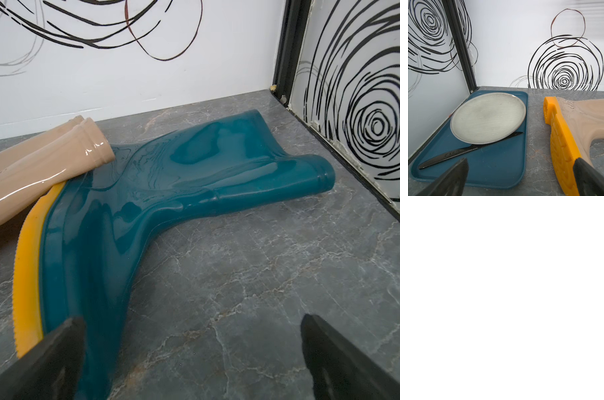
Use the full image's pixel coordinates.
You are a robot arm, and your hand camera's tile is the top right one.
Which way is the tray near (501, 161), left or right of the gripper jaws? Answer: Easy: left.
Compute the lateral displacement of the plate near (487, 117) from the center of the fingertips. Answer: Best guess: 9.5 centimetres left.
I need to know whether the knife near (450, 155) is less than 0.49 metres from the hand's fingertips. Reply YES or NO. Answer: YES
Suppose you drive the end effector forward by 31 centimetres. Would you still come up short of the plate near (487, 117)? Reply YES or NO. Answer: NO
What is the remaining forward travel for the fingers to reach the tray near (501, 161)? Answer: 8.4 centimetres from the fingertips.
